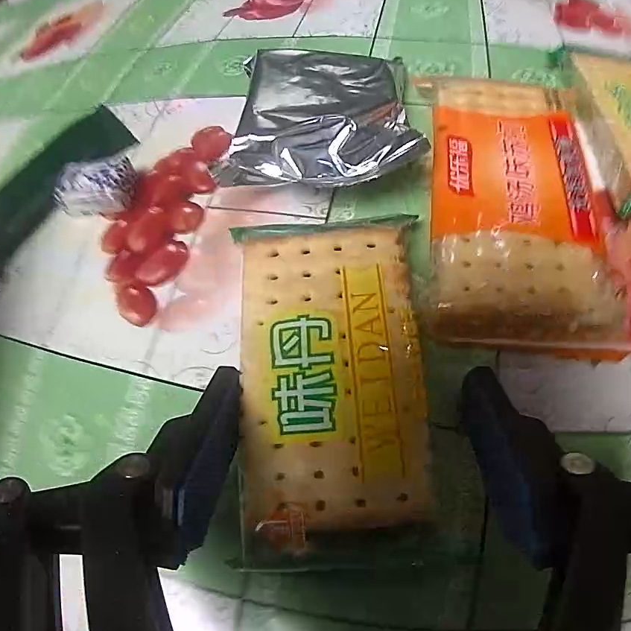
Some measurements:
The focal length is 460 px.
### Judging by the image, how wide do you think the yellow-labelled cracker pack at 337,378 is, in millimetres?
46 millimetres

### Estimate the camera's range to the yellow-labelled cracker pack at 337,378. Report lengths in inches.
4.4 inches

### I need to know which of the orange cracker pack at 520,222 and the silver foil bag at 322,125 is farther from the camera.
the silver foil bag

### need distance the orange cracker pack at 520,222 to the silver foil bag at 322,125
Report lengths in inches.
2.9 inches

